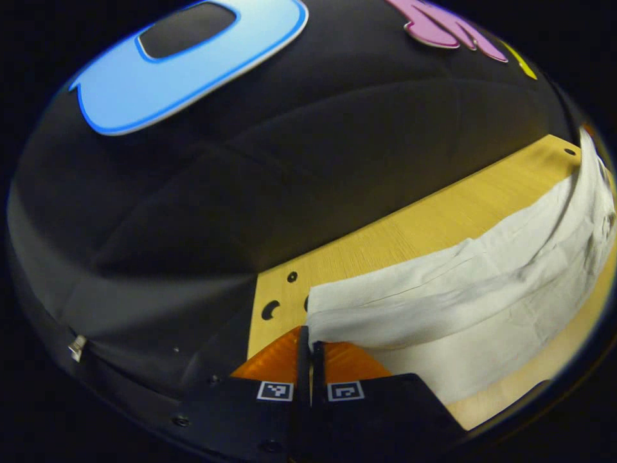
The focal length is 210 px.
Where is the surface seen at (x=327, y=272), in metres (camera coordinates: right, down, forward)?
(0.033, 0.082, 0.351)

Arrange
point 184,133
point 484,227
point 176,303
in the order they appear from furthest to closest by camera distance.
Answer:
point 176,303, point 484,227, point 184,133

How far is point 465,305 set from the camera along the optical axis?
16.5cm

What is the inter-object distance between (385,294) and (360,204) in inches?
6.48

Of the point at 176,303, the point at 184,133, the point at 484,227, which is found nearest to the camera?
the point at 184,133

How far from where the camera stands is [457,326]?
15.4cm

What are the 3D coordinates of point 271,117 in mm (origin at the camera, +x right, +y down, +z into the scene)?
(-40, -139, 187)

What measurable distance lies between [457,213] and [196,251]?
46.7 cm

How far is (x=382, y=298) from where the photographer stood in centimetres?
25.0

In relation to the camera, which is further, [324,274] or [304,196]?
[324,274]

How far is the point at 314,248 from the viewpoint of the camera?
0.407 m

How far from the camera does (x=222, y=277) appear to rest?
1.317 ft

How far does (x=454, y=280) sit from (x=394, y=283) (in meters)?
0.085

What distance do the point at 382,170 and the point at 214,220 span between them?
0.852ft

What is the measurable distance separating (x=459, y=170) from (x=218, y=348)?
2.274 ft

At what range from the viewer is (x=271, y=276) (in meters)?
0.419

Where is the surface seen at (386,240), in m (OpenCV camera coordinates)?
(0.137, 0.017, 0.342)

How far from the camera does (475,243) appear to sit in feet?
0.741

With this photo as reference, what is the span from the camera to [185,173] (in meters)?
0.211

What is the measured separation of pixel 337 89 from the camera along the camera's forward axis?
17.2 centimetres

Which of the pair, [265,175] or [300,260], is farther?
[300,260]

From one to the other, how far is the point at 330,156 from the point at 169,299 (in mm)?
440

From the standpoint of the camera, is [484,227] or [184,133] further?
[484,227]
